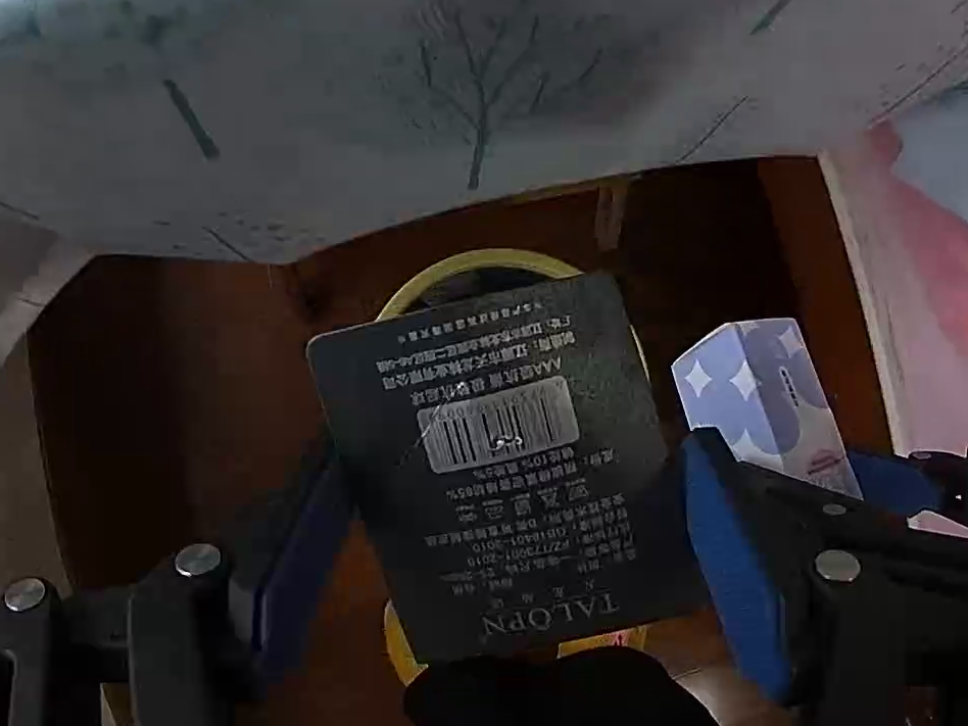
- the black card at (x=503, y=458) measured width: 5.5 cm.
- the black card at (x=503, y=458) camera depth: 10.2 cm.
